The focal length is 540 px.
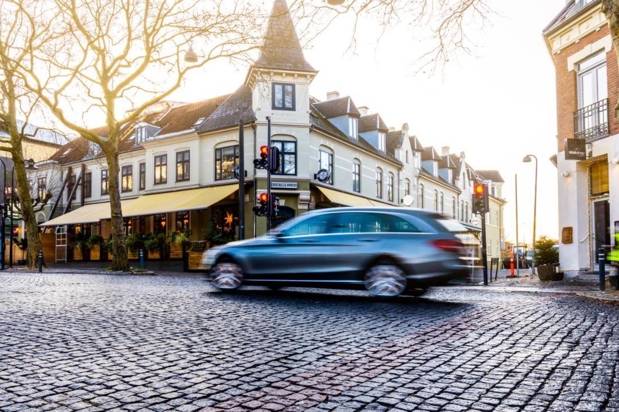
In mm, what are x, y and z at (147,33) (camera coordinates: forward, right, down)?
(20581, -6228, -6646)

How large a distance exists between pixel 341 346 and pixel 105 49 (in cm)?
1911

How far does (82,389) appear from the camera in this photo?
3.93 metres

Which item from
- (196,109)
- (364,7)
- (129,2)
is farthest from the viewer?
(196,109)

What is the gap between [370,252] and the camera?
967 cm

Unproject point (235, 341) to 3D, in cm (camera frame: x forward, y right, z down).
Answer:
(575, -79, 146)

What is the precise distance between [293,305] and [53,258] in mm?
32041

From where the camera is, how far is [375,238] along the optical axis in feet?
31.7

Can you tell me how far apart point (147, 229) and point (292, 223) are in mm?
23703

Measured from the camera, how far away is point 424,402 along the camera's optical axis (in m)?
3.77

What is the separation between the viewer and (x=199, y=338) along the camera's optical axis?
232 inches

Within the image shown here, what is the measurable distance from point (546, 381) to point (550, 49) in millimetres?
19166

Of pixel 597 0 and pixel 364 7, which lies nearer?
pixel 364 7

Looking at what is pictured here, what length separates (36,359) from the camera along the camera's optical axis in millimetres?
4861

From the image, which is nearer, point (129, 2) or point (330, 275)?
point (330, 275)

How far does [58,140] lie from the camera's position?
5636 cm

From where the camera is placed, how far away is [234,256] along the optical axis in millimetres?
10927

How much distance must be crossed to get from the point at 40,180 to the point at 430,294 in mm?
38539

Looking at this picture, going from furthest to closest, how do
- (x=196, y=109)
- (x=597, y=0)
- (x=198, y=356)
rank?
1. (x=196, y=109)
2. (x=597, y=0)
3. (x=198, y=356)

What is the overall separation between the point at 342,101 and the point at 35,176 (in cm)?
2550

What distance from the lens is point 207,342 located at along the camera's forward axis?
5695 mm

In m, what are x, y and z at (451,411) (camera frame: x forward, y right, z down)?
(3.58, 0.93, 1.35)

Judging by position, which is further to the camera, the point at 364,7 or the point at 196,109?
the point at 196,109
